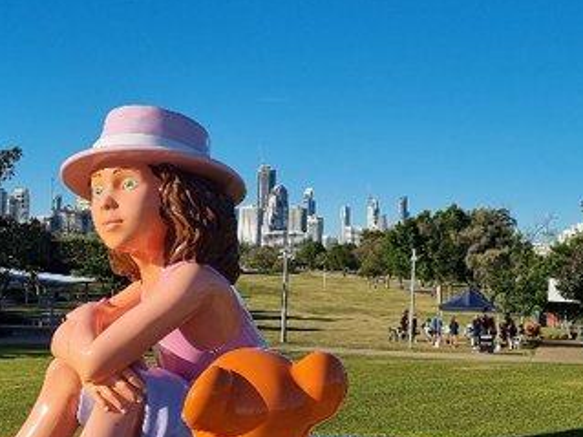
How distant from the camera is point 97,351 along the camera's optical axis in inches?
218

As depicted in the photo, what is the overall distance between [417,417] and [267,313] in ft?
118

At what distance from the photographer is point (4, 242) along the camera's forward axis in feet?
83.0

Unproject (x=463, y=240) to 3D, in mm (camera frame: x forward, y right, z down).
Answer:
(55840, 10098, 1361)

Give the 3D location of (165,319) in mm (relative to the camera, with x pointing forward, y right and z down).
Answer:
(5599, -761, 609)

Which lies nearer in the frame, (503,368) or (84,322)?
(84,322)

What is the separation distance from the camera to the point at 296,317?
4709cm

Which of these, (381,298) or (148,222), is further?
(381,298)

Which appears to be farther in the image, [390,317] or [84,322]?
[390,317]

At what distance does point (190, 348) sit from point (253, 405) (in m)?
1.82

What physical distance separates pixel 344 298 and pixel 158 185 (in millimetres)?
60041

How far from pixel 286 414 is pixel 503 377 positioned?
13.4 meters

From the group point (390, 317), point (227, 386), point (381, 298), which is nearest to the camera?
point (227, 386)

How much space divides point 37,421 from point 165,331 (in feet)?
4.67

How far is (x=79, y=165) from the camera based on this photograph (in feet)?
20.6

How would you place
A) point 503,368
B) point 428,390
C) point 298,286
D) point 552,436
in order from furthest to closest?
point 298,286
point 503,368
point 428,390
point 552,436

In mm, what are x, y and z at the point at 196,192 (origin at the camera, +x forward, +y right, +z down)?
(6158, -626, -162)

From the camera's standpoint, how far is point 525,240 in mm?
58666

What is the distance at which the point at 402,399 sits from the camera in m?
14.3

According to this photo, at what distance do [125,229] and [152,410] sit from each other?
1191 mm

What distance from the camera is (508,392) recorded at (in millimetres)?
14935

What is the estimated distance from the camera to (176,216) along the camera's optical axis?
6.10 m

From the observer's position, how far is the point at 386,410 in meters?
13.1
